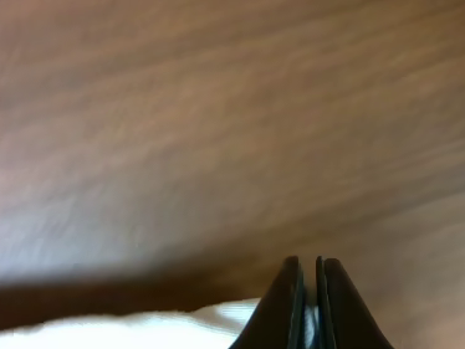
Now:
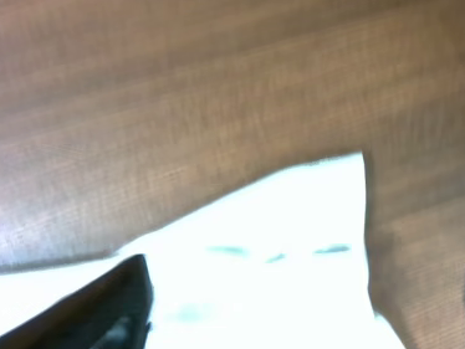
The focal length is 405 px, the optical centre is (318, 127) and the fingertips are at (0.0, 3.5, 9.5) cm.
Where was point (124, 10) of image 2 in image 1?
out of view
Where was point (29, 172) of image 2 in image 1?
[53, 155]
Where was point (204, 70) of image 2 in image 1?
[228, 52]
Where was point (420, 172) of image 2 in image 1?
[450, 155]
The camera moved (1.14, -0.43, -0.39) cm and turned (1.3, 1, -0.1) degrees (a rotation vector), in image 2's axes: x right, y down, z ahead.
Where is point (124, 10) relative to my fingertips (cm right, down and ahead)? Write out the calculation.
Same point in image 1: out of view, so can't triangulate
Estimated depth ≈ 24.4 cm
Right of the camera = (x - centre x) * depth / focal length = (124 - 318) * 24.4 / 405 = -11.7 cm
Down from the camera = (y - centre y) * depth / focal length = (10 - 127) * 24.4 / 405 = -7.0 cm
From the fingertips = (right, down, depth) - fingertips = (-11.7, -7.0, 24.4) - (0.0, 3.5, 9.5) = (-11.7, -10.5, 14.9) cm
Between the fingers? no
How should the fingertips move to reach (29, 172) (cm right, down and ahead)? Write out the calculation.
Same point in image 1: (53, 155)
Lens distortion: small, but the point shifts too little to triangulate reliably
Estimated depth ≈ 23.0 cm
Right of the camera ≈ -16.6 cm
Down from the camera ≈ 2.5 cm
From the fingertips = (right, down, depth) - fingertips = (-16.6, 2.5, 23.0) - (0.0, 3.5, 9.5) = (-16.6, -1.0, 13.5) cm
Between the fingers? no
